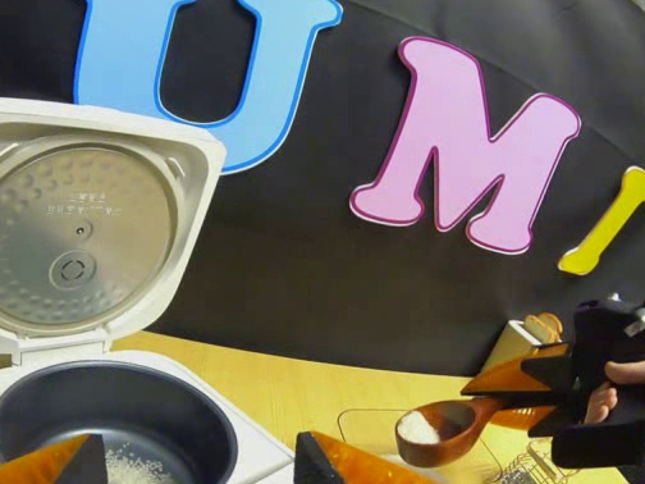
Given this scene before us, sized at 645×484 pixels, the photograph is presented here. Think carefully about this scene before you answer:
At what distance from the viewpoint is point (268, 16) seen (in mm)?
429

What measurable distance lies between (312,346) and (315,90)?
0.473 m

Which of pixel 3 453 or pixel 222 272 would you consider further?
pixel 222 272

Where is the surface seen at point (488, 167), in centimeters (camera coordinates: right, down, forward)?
(25.7, -12.6, 58.2)

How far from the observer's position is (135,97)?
43.8 centimetres

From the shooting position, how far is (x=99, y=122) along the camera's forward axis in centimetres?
24.0

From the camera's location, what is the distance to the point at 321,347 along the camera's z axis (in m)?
0.708

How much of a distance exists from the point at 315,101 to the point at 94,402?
466mm

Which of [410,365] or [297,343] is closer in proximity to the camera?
[297,343]

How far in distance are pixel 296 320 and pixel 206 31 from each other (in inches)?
19.98

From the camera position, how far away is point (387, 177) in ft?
1.842

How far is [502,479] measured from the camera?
477 mm

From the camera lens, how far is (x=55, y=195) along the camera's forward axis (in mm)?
248

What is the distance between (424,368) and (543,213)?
0.407 meters

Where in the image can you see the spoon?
[440,429]

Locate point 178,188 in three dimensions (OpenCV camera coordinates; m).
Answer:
(-0.124, -0.054, 0.341)

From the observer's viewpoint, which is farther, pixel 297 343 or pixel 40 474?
pixel 297 343

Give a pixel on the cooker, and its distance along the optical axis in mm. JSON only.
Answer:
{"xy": [141, 466], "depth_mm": 321}

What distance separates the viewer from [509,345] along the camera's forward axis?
78.2cm
